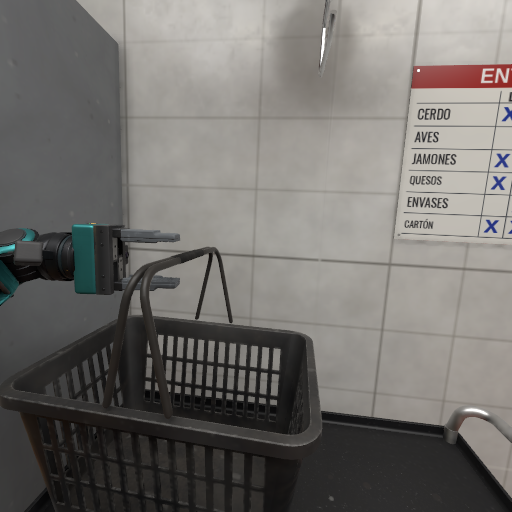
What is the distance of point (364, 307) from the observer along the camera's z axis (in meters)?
0.798

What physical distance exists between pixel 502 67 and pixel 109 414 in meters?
1.090

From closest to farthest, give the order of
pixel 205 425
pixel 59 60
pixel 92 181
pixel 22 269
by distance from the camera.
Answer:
pixel 205 425 < pixel 22 269 < pixel 59 60 < pixel 92 181

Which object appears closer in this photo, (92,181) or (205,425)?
(205,425)

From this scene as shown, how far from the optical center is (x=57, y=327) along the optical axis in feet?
2.063

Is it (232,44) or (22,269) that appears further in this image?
(232,44)

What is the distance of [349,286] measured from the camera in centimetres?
79.5

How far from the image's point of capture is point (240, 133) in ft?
2.539

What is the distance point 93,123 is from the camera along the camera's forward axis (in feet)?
2.304

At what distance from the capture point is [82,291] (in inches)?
14.38

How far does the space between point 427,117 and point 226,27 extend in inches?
23.53

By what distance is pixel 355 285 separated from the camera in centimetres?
79.2

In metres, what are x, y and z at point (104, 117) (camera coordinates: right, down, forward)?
(-0.419, -0.383, 0.741)

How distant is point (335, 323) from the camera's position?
0.814 m

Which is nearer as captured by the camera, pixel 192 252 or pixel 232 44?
pixel 192 252

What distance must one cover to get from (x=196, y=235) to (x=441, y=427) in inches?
30.79

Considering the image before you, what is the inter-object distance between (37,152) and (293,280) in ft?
2.245

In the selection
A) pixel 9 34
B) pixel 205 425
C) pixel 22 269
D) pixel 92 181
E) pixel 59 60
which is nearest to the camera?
pixel 205 425

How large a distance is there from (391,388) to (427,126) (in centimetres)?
75.8

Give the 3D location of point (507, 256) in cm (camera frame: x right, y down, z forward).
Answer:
(68.7, 0.1, 73.3)

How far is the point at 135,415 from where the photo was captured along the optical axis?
0.314 meters

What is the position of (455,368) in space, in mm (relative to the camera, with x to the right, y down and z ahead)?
(587, 331, 789)

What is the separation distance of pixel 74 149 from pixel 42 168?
0.355 feet
